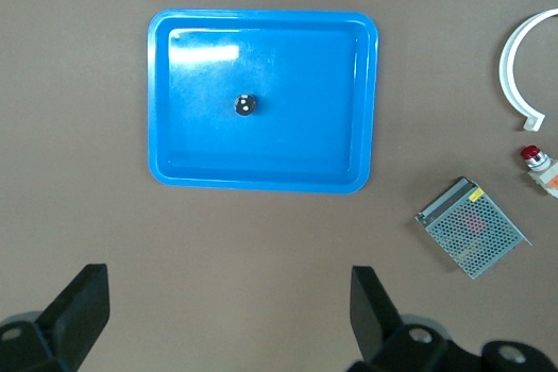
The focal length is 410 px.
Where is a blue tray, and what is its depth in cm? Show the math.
Pixel: (302, 65)
Edges: (149, 99), (373, 103)
Apparent span = √((373 - 149)² + (103 - 99)²) = 224 px
Physical span ≈ 33.3 cm
Depth = focal length × physical span / apparent span = 410 × 33.3 / 224 = 61.0 cm
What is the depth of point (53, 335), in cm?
11.3
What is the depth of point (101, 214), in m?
0.68
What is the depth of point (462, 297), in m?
0.66
